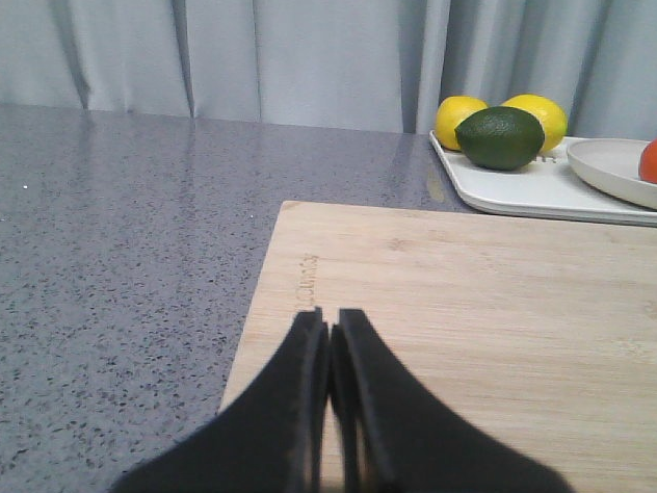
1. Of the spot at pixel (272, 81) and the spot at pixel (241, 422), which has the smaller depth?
spot at pixel (241, 422)
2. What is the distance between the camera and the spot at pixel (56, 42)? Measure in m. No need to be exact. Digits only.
0.62
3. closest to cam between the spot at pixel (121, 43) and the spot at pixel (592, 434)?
spot at pixel (592, 434)
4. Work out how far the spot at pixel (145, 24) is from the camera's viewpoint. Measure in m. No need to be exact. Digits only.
0.61
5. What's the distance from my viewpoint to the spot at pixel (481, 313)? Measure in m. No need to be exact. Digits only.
0.26
